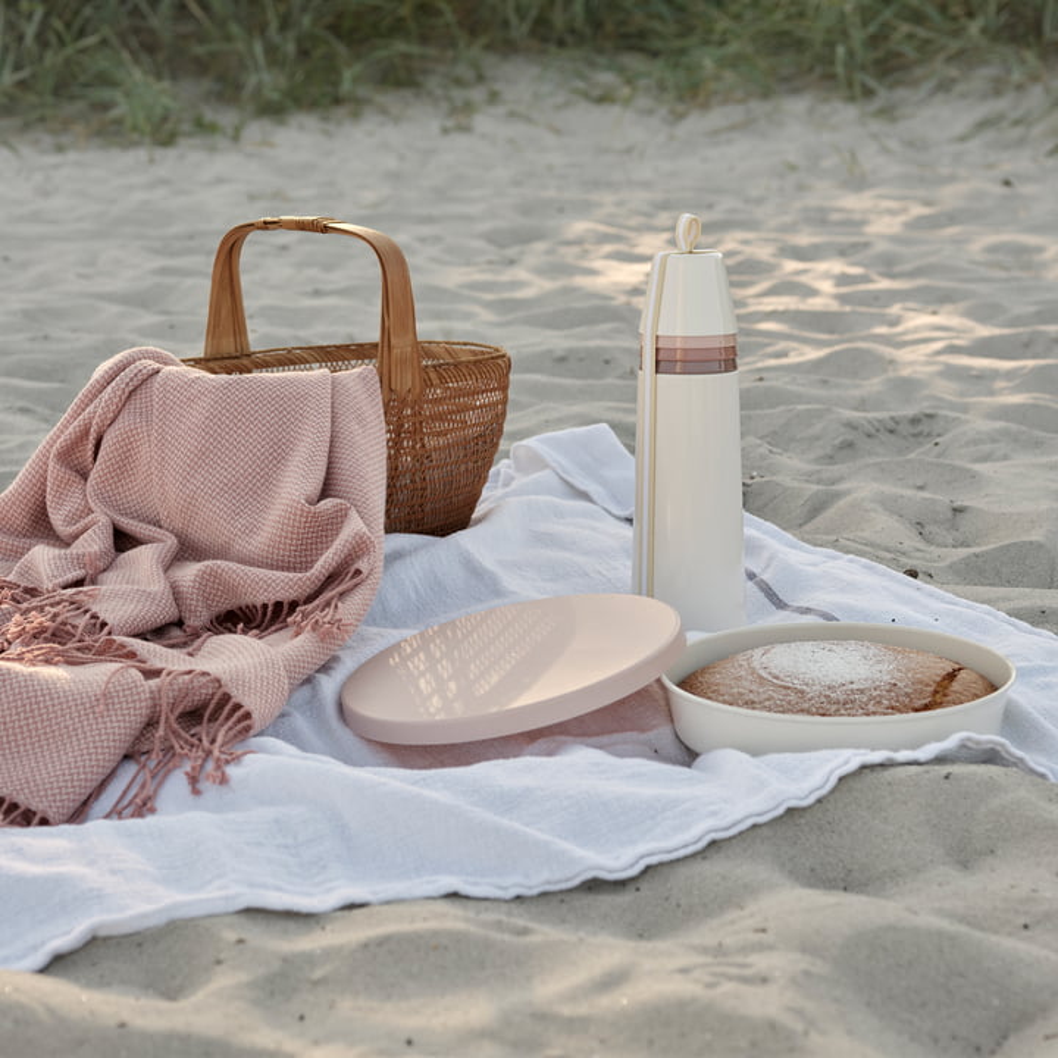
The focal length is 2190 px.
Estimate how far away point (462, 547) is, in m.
1.793
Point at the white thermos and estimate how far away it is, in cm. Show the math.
Location: (691, 440)
Edge pixels: (685, 213), (694, 628)
Apparent size = √((694 - 685)² + (628 - 213)²) = 415 px
Actual size ≈ 31.3 cm
Distance from the camera = focal length · actual size / apparent size = 2190 · 31.3 / 415 = 165.2 cm
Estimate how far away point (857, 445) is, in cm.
218.2
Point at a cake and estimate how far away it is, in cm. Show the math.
Location: (838, 678)
Edge pixels: (685, 678), (994, 686)
Apparent size = √((994 - 685)² + (686 - 678)²) = 309 px
Actual size ≈ 21.1 cm
Distance from the camera = focal length · actual size / apparent size = 2190 · 21.1 / 309 = 149.5 cm
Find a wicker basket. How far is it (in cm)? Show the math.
Location: (410, 379)
Edge pixels: (225, 238), (487, 473)
Apparent size = √((487 - 225)² + (473 - 238)²) = 352 px
Actual size ≈ 29.5 cm
Distance from the camera = focal length · actual size / apparent size = 2190 · 29.5 / 352 = 183.5 cm
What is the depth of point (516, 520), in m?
1.890
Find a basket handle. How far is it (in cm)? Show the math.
Location: (393, 300)
Edge pixels: (213, 274), (415, 325)
Apparent size = √((415 - 213)² + (325 - 274)²) = 208 px
Actual size ≈ 16.8 cm
Distance from the camera = focal length · actual size / apparent size = 2190 · 16.8 / 208 = 176.9 cm
